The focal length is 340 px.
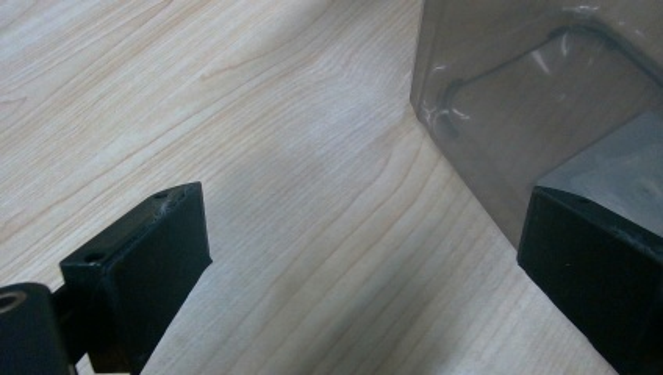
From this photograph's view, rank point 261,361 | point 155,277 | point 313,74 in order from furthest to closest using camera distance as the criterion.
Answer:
point 313,74 > point 261,361 > point 155,277

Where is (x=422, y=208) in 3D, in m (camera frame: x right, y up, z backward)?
(0.039, -0.009, -0.144)

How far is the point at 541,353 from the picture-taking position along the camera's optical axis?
123 millimetres

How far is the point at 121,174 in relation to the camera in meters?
0.15

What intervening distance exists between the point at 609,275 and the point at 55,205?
0.19m

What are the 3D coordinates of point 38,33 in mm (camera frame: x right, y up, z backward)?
(-160, 84, -184)

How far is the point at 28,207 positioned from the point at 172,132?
6.8cm

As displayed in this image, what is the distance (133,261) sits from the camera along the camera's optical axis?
63 mm

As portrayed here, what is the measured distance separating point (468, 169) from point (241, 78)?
0.385ft

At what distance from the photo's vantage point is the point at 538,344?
124 millimetres

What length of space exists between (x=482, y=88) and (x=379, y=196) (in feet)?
0.25

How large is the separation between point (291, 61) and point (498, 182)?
0.12m

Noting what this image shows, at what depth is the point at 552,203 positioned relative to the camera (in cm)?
7.8

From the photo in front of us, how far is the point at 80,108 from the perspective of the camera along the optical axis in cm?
16.6

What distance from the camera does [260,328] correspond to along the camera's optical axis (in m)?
0.13

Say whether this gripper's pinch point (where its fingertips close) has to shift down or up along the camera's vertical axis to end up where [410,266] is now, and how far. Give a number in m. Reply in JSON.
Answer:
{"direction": "down", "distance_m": 0.024}

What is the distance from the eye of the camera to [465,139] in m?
0.15

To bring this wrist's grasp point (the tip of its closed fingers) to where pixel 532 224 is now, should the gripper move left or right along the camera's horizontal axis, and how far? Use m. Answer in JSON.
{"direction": "right", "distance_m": 0.041}

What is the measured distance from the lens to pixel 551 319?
0.13 meters

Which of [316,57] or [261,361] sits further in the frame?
[316,57]

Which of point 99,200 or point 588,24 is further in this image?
point 588,24

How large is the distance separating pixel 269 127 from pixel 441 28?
10.6 centimetres

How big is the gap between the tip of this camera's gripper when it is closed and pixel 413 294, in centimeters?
4.4

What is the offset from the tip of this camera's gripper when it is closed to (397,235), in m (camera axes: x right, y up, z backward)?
(0.018, -0.012, -0.026)

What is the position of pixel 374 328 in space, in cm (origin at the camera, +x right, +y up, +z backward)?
(1.6, -5.3, -12.7)

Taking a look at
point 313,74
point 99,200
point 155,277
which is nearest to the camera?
point 155,277
